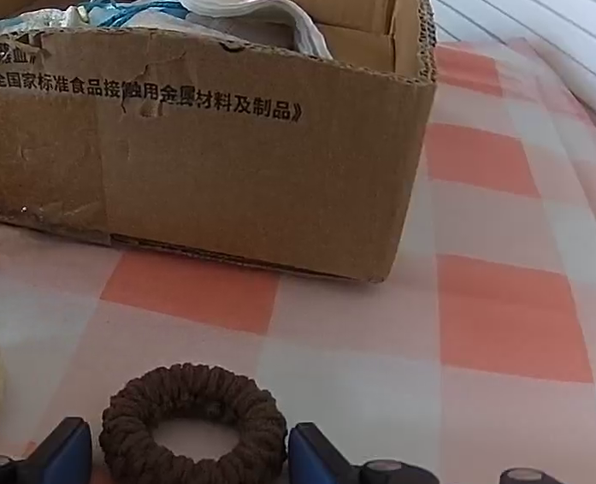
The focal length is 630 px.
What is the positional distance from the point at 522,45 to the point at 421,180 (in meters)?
0.268

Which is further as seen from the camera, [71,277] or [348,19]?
[348,19]

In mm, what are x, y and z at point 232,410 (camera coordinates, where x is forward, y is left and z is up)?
(153, 16, -41)

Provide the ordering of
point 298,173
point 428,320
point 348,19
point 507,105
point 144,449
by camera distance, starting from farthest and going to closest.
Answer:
point 348,19 > point 507,105 > point 428,320 > point 298,173 > point 144,449

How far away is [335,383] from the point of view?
0.186 m

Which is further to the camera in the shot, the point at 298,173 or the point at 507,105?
the point at 507,105

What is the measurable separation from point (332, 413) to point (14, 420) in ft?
0.295

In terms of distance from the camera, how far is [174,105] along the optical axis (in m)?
0.184

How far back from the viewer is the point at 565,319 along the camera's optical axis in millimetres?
219

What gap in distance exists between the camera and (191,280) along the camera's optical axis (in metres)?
0.214

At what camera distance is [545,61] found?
47.1cm

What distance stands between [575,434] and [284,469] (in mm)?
92

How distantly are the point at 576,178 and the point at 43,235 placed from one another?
259mm

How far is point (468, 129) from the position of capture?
32.8cm

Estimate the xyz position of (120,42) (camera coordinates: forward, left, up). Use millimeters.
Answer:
(172, 49, 58)

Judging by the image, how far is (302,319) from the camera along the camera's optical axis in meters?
0.207

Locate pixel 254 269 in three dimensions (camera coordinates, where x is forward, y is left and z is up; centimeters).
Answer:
(22.2, 1.5, -1.0)

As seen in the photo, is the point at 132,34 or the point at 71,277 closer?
the point at 132,34

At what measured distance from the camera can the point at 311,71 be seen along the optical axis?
171 millimetres

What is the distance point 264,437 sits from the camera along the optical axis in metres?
0.149

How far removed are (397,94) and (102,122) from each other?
0.294 ft

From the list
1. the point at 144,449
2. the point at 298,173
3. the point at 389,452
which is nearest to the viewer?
the point at 144,449

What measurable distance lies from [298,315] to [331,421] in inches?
1.67
